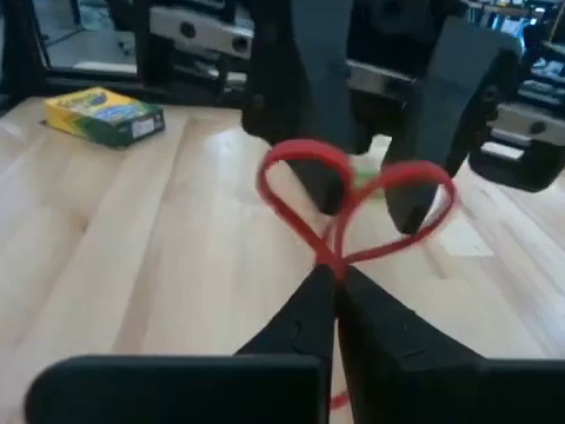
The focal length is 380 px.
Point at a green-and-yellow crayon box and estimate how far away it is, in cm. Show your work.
Location: (97, 113)
Edges: (49, 99), (153, 133)
Size in the image = sqrt((153 - 49)**2 + (133 - 99)**2) = 109 px
Actual size ~ 11.4 cm
Depth = focal length * actual size / size in the image = 380 * 11.4 / 109 = 39.7 cm
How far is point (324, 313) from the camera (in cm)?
7.3
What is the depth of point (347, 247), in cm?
29.7
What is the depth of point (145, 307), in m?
0.23
